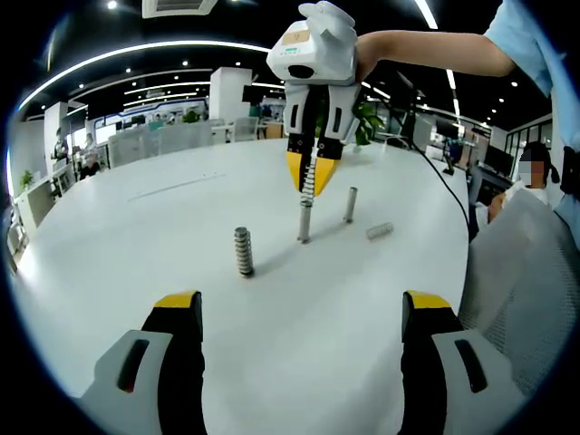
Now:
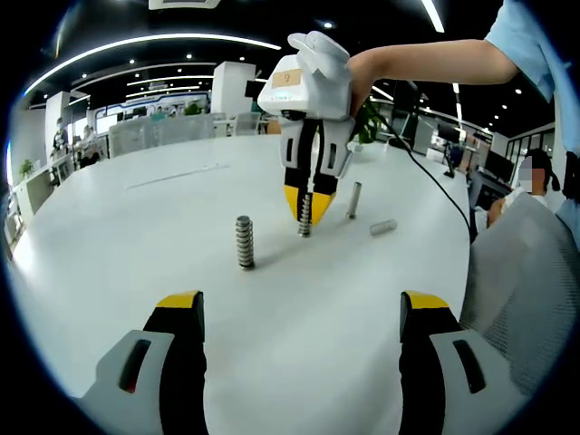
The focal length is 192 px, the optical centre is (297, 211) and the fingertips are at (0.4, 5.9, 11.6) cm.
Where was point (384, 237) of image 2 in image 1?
[382, 240]
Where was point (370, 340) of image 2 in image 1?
[370, 344]
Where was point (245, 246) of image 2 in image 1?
[244, 255]
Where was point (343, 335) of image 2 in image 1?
[342, 340]
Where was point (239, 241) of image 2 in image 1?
[238, 251]
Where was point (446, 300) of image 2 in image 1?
[447, 300]
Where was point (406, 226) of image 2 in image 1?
[404, 227]
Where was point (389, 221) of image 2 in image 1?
[385, 224]
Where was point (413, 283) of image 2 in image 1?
[411, 285]
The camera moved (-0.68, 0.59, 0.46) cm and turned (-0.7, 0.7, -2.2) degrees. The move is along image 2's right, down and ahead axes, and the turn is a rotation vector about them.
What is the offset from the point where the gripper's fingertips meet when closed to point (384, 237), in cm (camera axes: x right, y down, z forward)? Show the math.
Match in image 1: (382, 240)
Lens distortion: small
With the camera's turn undone = (382, 240) rotated by (0.7, -0.7, 2.2) degrees = (378, 241)
Disparity in x = 378 − 384 = -6 px, too small to triangulate
Depth by eye ≈ 26.0 cm
Right of the camera ≈ 12.8 cm
Down from the camera ≈ 3.8 cm
Offset = (right, down, depth) − fingertips = (12.8, 3.8, 26.0) − (0.4, 5.9, 11.6) = (12.4, -2.1, 14.4) cm
Between the fingers? no
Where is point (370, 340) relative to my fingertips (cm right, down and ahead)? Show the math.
Match in image 1: (370, 344)
Lens distortion: too large to triangulate
Depth by eye ≈ 12.3 cm
Right of the camera ≈ 5.9 cm
Down from the camera ≈ 10.6 cm
Offset = (right, down, depth) − fingertips = (5.9, 10.6, 12.3) − (0.4, 5.9, 11.6) = (5.5, 4.7, 0.7) cm
Between the fingers? no
